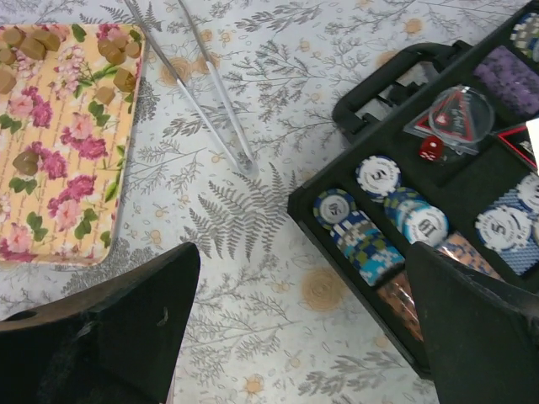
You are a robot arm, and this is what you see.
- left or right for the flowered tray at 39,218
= left
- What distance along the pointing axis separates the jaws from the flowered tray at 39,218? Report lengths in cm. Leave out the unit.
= 17.7
